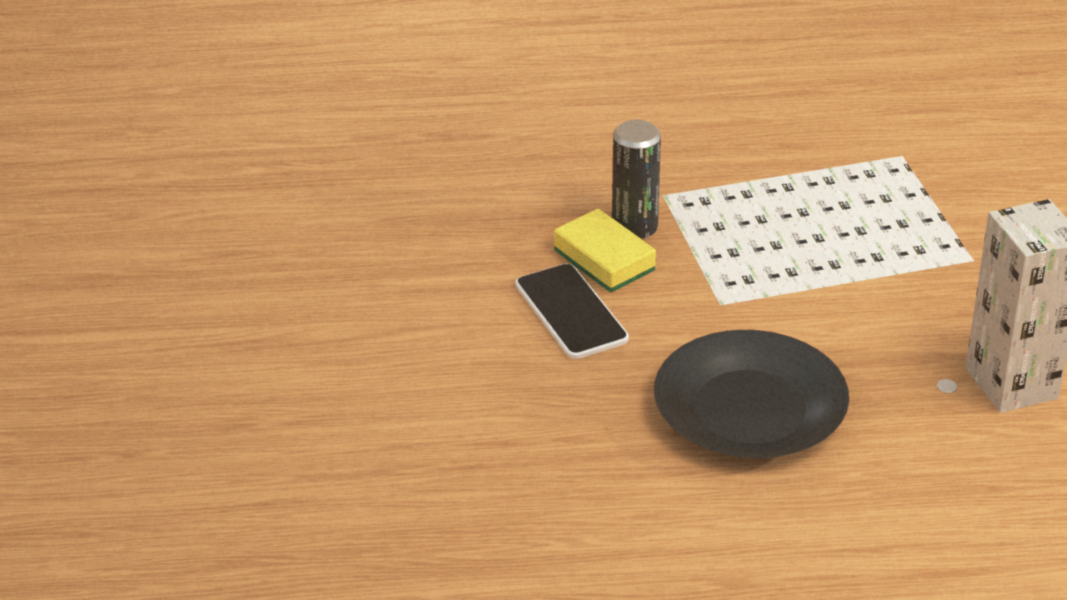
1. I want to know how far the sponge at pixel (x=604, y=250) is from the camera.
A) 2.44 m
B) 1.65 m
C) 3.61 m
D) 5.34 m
A
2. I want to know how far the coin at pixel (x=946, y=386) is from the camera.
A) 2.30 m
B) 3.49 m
A
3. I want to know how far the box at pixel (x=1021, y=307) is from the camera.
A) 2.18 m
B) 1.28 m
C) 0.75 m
A
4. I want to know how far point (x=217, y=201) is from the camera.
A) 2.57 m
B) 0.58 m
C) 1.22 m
A
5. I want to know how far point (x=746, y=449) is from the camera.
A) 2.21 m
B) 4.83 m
A
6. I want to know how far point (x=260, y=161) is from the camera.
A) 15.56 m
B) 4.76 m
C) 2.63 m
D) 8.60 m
C
